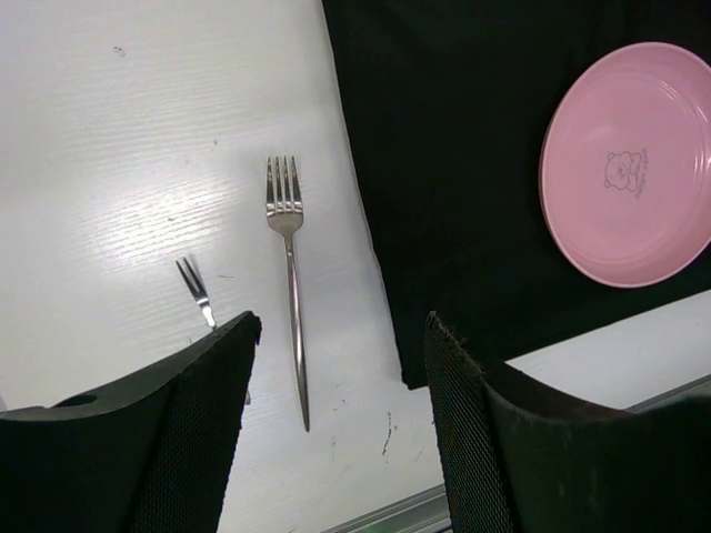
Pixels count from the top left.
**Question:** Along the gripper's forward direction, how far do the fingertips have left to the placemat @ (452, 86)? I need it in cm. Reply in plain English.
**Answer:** 24.1 cm more.

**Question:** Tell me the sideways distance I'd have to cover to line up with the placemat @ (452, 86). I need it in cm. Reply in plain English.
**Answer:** Probably 7.9 cm to the right.

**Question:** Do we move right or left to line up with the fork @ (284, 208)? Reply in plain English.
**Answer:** I'd say left.

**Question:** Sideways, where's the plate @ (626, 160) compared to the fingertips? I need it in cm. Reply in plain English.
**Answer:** About 24.2 cm to the right, I think.

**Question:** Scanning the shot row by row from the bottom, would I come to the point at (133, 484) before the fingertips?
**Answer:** Yes.

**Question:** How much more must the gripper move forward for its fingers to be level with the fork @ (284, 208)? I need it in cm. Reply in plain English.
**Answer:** Approximately 16.1 cm.

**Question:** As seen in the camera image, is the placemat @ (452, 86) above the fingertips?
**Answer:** Yes.

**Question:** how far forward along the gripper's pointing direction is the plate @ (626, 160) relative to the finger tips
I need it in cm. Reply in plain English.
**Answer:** Close to 23.6 cm.

